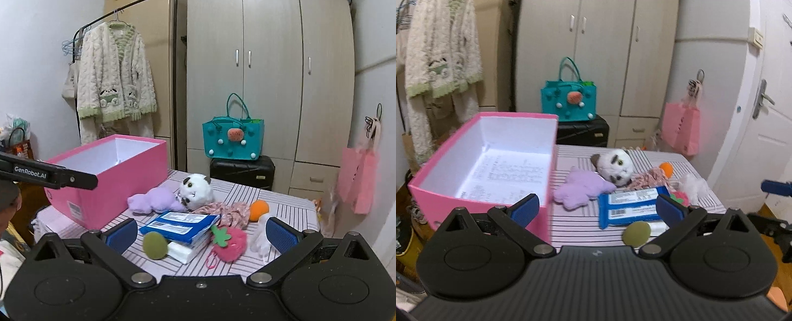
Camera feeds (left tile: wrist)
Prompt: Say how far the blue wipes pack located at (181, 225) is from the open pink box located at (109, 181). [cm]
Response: 16.4 cm.

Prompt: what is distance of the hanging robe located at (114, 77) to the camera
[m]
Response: 1.049 m.

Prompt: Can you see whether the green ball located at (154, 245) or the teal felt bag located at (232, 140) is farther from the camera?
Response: The teal felt bag.

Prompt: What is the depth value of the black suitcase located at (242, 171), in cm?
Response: 102.9 cm.

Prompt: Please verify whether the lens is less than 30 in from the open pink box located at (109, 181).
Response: Yes.

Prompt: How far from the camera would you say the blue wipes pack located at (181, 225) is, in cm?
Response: 31.6 cm.

